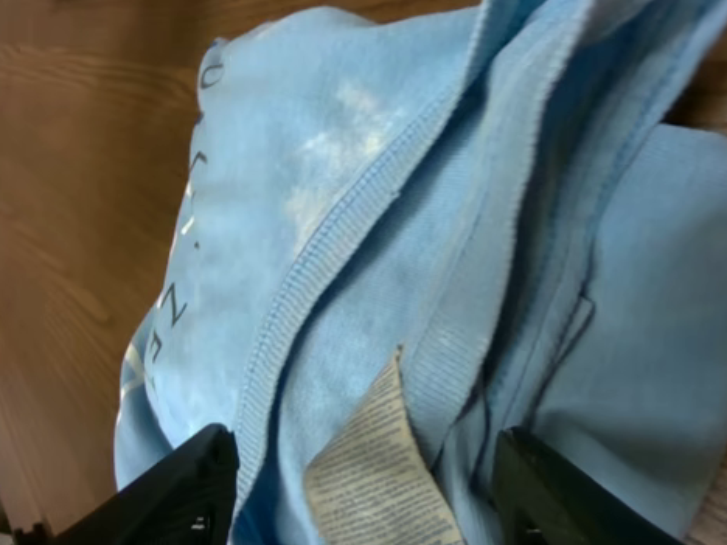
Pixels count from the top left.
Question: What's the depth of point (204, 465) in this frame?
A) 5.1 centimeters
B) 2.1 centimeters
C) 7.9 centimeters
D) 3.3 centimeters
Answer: C)

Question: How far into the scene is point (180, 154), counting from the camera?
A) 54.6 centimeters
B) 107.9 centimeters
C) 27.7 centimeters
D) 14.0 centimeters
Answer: C)

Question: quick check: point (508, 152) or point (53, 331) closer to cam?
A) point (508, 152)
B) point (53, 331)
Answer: A)

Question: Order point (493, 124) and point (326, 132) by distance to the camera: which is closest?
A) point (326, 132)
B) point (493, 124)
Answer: B)

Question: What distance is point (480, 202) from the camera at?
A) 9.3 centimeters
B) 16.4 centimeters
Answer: A)

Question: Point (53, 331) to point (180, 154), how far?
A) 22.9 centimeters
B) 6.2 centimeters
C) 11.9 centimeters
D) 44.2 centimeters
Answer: A)

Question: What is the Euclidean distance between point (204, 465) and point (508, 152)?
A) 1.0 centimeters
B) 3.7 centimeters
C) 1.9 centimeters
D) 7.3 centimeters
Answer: D)

